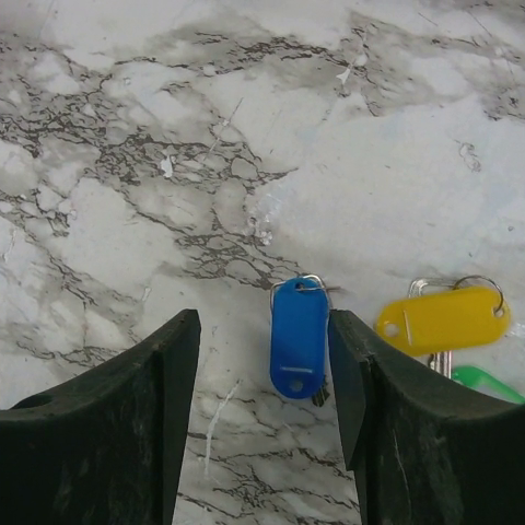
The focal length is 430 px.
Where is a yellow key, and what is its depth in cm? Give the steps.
Position in the image: (462, 317)
Edge pixels: (437, 294), (448, 349)
Span in pixels = √((448 − 437)² + (349 − 294)²) = 56 px
Real span ≈ 2.1 cm
Distance from the camera = focal length × real span ÷ span in pixels = 430 × 2.1 ÷ 56 = 16.1 cm
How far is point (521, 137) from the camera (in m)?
0.17
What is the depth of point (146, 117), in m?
0.20
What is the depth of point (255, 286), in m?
0.18
